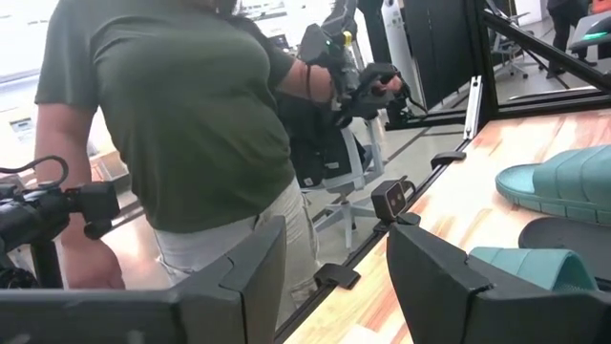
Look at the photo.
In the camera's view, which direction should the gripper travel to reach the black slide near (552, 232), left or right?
right

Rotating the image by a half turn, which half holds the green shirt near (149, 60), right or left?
right

